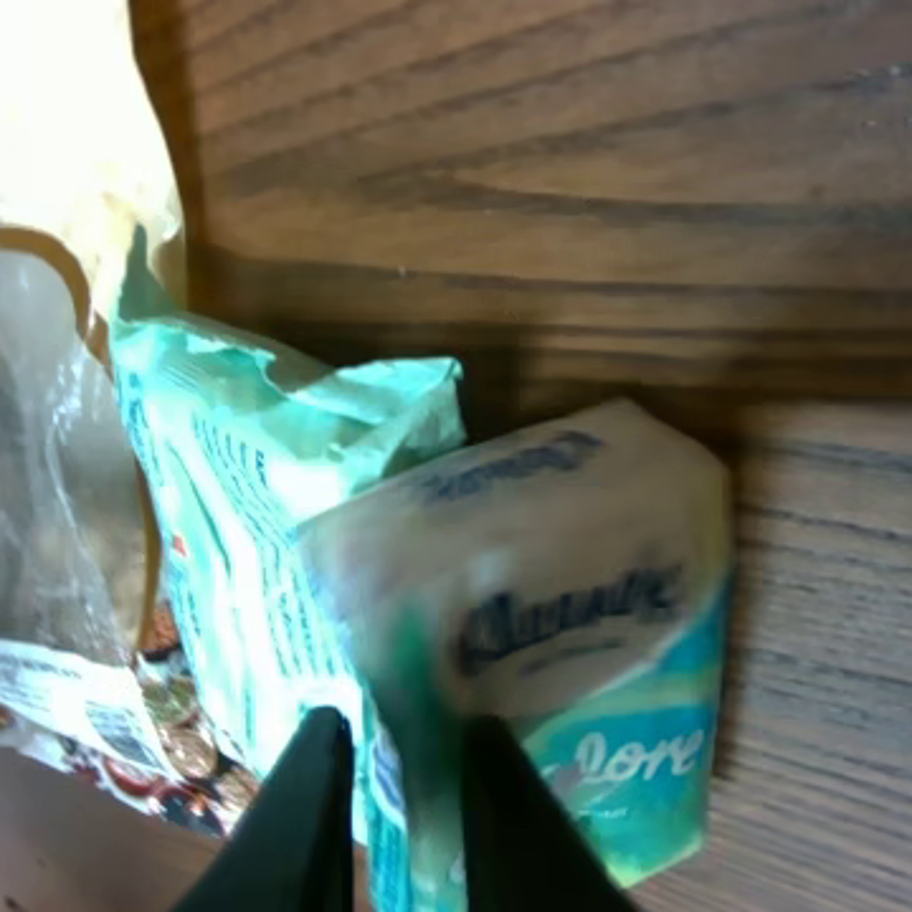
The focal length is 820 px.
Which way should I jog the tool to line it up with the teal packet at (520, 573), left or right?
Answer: right
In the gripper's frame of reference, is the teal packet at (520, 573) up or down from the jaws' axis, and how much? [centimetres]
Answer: up by 2.0 centimetres
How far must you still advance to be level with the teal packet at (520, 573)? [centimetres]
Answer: around 0.7 centimetres
